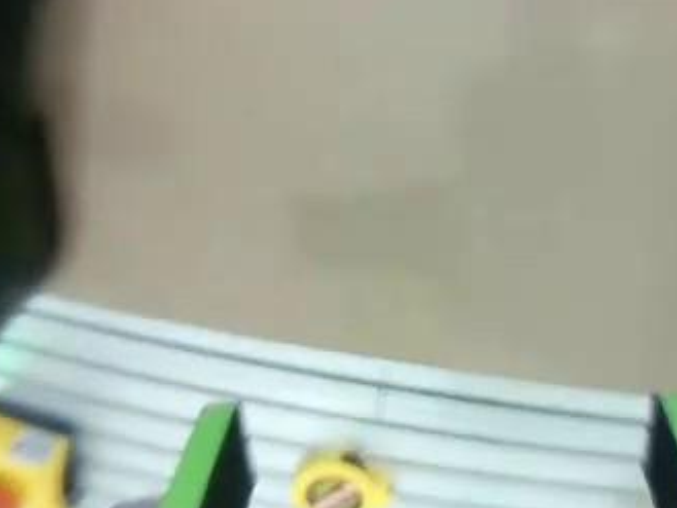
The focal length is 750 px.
larger camera distance the spot at pixel x=515, y=418 or the spot at pixel x=297, y=149: the spot at pixel x=515, y=418
the spot at pixel x=340, y=488 depth estimate: 48.7 centimeters
the spot at pixel x=15, y=171 or the spot at pixel x=610, y=317 nearer camera: the spot at pixel x=15, y=171
the spot at pixel x=645, y=204 camera depth: 26.2 centimeters
the spot at pixel x=297, y=70 range from camera: 26.2 centimeters
direct distance the spot at pixel x=297, y=70–the spot at pixel x=15, y=171: 10.6 centimeters
